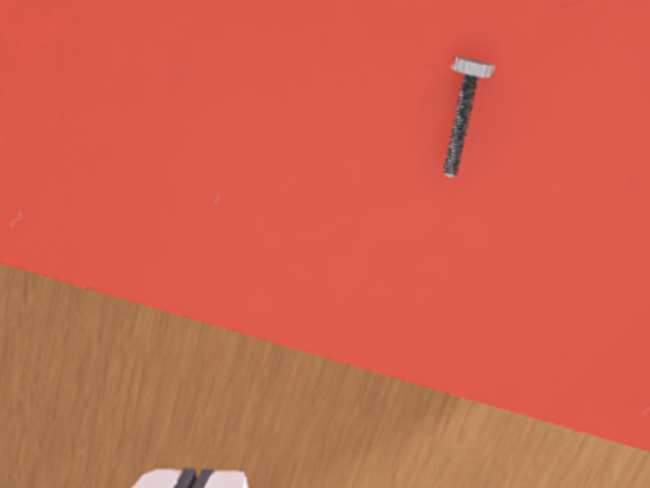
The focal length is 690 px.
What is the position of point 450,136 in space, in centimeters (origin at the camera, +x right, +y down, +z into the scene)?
(5.9, -5.1, 31.7)

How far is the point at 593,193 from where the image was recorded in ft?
1.068

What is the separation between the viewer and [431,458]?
3.909ft

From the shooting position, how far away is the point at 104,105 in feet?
1.143

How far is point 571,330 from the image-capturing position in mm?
356

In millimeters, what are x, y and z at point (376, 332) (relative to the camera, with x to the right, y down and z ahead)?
(29, 48, 373)

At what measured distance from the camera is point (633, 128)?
0.311 metres

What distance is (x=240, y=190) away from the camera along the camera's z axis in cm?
35.4

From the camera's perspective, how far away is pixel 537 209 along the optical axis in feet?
1.094

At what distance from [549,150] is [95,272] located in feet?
0.794

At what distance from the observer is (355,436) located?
1.196 m
